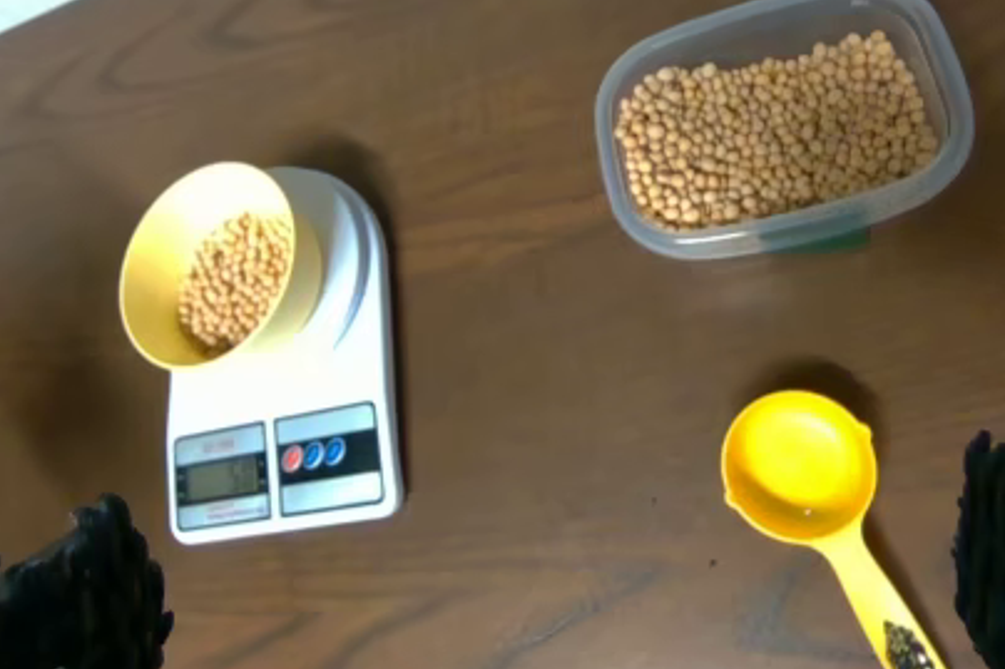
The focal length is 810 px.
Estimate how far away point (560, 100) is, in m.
0.494
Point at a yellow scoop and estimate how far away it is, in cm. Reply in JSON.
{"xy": [794, 453], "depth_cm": 36.4}
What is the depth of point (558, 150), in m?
0.483
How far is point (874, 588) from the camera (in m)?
0.343
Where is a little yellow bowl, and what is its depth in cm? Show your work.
Position in the image: (225, 190)
Endpoints: (191, 175), (240, 355)
Apparent span = sqrt((240 - 191)^2 + (355 - 175)^2) = 187 px
True span: about 10.8 cm
Depth = focal length * true span / apparent span = 810 * 10.8 / 187 = 46.8 cm
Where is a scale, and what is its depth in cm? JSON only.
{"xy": [279, 416], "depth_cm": 46.7}
